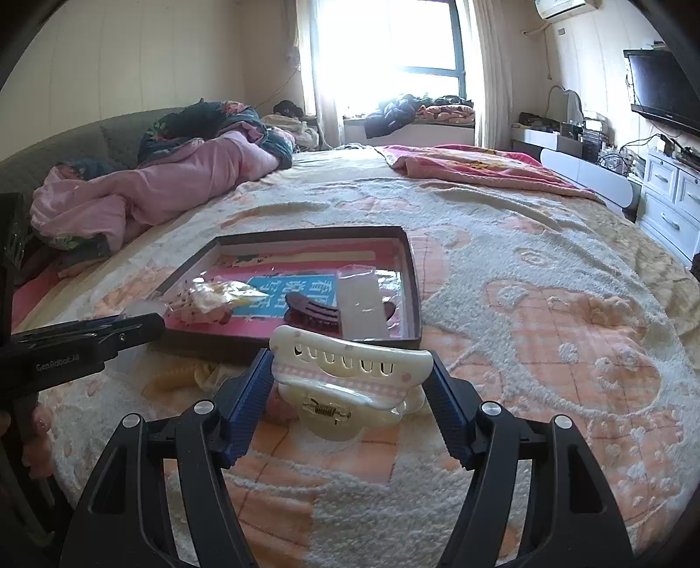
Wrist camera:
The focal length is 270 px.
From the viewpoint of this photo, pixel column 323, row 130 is 2283 millimeters away.
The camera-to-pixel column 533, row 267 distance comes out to 308 millimeters.
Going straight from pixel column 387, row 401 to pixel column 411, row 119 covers 2872 millimeters.
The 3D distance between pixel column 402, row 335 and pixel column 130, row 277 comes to 513 millimeters.
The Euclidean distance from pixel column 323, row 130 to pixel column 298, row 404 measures 2694 millimeters.
